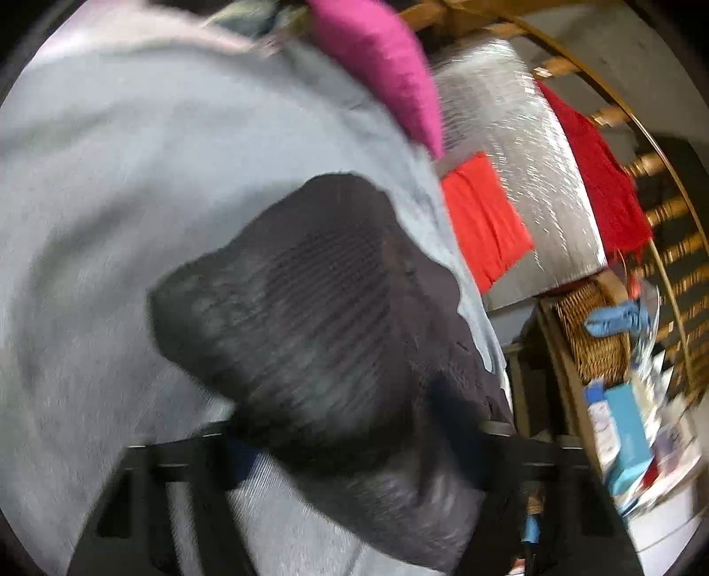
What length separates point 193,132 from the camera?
138 millimetres

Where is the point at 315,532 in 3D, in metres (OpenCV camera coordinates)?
(-0.021, 0.128, 0.111)

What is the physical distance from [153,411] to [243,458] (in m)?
0.04

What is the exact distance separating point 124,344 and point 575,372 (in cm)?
96.2

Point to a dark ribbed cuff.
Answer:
(301, 319)

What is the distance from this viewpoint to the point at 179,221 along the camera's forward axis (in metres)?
0.12

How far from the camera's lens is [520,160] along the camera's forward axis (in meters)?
0.72

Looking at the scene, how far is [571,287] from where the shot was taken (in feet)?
2.71

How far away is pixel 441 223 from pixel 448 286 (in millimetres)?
340

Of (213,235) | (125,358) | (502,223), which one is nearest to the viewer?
(125,358)

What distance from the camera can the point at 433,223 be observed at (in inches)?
21.72

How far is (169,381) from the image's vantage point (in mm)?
92

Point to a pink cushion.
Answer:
(386, 67)

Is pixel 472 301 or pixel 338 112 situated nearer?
pixel 338 112

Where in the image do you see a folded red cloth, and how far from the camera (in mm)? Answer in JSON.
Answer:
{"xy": [483, 222], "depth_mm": 759}

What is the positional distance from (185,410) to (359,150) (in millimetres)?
423

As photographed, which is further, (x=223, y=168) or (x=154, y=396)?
(x=223, y=168)

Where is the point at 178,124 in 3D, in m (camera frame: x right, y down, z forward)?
(-0.121, -0.124, 0.127)

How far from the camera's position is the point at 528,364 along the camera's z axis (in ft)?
3.50

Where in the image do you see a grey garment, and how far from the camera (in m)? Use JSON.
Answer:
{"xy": [133, 186], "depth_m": 0.097}

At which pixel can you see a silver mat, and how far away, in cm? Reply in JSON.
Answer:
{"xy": [523, 186], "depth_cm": 76.4}

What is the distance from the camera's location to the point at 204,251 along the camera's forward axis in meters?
0.13
